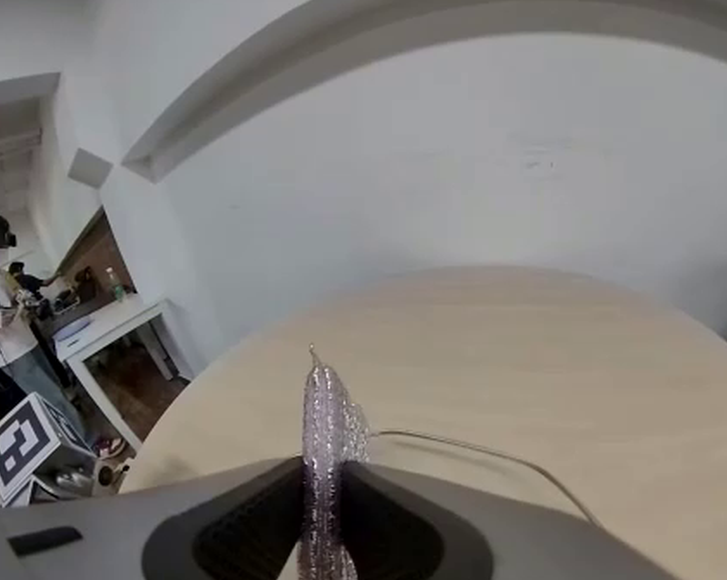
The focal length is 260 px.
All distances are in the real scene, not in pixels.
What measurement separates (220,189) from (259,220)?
24.2 centimetres

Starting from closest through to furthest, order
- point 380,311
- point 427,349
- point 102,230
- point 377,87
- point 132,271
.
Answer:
point 427,349
point 380,311
point 377,87
point 132,271
point 102,230

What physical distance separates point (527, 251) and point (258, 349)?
0.708 metres

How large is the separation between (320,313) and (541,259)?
0.594 m

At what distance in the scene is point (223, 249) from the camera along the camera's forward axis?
1.078m

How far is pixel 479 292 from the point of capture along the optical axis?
1.881 feet

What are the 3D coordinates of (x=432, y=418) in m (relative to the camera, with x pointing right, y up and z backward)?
(0.085, -0.149, -0.285)

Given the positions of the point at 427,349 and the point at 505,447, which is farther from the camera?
the point at 427,349

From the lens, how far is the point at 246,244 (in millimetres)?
1015

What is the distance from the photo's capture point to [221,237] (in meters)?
1.055

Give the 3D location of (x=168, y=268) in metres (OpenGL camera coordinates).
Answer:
(-1.165, 0.161, -1.319)

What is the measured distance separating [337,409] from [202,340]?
164.7 centimetres

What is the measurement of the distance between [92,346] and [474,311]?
1357mm

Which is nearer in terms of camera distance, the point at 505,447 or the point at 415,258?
the point at 505,447

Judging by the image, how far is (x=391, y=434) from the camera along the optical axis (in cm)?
27.2

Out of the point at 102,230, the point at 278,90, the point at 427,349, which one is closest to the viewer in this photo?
the point at 427,349

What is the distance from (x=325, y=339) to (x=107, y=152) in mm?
1432

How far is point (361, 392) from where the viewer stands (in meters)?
0.342

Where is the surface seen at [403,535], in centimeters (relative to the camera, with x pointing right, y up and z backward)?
(1.5, -7.1, -5.8)

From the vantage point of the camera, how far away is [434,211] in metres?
0.717

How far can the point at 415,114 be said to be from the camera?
633 mm

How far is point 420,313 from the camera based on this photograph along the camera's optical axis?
20.89 inches

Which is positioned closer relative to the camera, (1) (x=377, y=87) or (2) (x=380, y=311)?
(2) (x=380, y=311)
